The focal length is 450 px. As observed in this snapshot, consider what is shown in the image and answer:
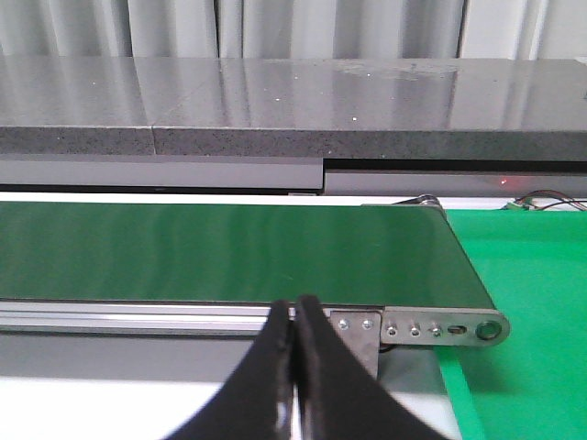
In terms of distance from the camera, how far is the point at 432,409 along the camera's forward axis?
0.31 m

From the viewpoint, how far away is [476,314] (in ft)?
0.96

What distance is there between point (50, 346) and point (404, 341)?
11.06 inches

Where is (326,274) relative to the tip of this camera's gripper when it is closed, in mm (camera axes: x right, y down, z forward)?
(23, 16, 218)

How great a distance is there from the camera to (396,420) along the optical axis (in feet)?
0.21

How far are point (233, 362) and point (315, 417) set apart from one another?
11.95 inches

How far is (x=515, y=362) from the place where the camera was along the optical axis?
1.134ft

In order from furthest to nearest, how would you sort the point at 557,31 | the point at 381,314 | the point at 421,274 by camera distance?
the point at 557,31 → the point at 421,274 → the point at 381,314

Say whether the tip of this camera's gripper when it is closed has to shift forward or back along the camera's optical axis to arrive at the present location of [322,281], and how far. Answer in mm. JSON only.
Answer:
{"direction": "forward", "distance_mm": 210}

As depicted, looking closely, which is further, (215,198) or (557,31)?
(557,31)

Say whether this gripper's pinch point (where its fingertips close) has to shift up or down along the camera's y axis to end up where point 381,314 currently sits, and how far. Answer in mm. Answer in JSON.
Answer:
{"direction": "down", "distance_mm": 38}

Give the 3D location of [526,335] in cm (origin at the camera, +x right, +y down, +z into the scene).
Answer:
(19.2, 10.3, 37.2)

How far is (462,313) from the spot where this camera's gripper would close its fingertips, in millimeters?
211

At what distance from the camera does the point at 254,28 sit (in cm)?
112.2

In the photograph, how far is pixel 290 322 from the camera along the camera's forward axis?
0.322ft

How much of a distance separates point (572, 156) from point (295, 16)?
74.6 cm

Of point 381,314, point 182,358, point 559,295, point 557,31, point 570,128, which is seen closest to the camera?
point 381,314

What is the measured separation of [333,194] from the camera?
0.64 meters

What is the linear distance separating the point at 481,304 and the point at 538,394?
3.31 inches

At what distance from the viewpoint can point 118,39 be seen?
116.7 centimetres

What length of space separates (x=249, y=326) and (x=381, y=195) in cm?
37.2

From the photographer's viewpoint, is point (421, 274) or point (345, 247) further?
point (345, 247)

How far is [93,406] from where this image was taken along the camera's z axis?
0.32 metres

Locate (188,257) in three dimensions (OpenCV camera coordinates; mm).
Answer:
(-81, 38, 358)

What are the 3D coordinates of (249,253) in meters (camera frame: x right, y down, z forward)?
(-0.033, 0.035, 0.361)

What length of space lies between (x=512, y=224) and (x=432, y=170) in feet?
0.48
